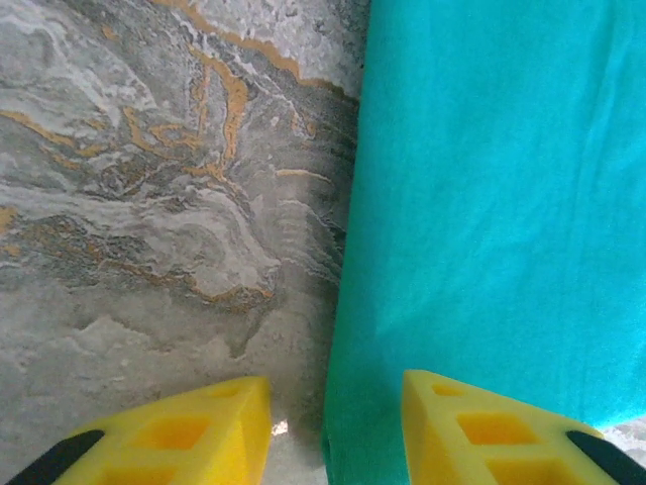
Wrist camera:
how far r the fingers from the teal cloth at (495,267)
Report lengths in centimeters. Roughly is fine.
6 cm.
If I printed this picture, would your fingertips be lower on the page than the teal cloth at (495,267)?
Yes.
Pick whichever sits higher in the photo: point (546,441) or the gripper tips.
The gripper tips.
